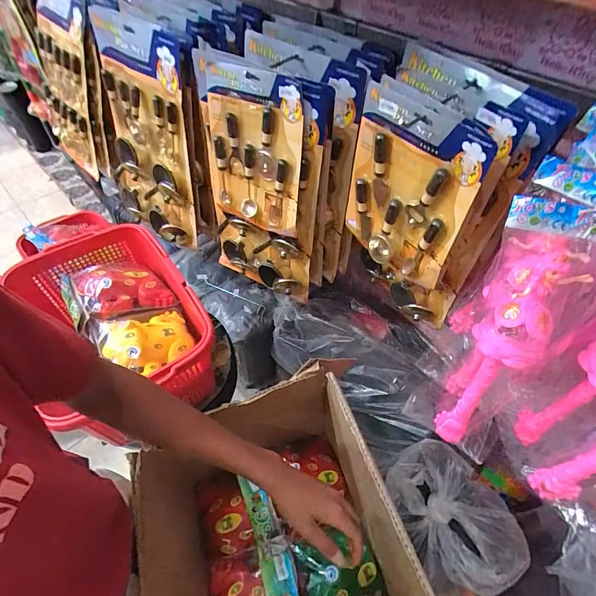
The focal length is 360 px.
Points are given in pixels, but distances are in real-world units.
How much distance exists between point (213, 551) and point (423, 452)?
0.426 metres

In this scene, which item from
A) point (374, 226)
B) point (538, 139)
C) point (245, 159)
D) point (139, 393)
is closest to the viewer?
point (139, 393)

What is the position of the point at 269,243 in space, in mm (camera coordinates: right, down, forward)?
(-63, -122, 801)

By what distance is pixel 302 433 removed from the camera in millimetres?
704

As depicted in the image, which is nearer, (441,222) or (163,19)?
(441,222)

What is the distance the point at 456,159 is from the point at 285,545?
0.592m

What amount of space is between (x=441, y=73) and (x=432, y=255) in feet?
0.872

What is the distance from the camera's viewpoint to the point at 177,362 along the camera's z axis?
22.44 inches

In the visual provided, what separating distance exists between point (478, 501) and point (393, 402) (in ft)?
0.933

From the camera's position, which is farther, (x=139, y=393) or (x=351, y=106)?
(x=351, y=106)

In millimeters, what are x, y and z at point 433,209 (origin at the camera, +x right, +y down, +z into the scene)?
(194, -126, 507)

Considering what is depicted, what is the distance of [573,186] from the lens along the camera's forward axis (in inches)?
15.33

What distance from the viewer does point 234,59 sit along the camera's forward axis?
0.642 m

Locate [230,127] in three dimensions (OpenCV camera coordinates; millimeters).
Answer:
(-124, -316, 670)

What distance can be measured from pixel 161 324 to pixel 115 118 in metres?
0.571

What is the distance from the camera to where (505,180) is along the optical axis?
498mm

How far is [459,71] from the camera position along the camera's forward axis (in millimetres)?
518

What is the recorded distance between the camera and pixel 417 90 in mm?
495

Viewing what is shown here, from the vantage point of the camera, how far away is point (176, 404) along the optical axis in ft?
1.371

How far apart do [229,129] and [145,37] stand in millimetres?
273

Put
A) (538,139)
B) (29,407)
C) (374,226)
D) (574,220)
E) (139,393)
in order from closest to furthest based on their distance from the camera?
(29,407) < (574,220) < (139,393) < (538,139) < (374,226)

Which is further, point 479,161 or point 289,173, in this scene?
point 289,173

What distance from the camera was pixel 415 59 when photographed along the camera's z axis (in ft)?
1.685
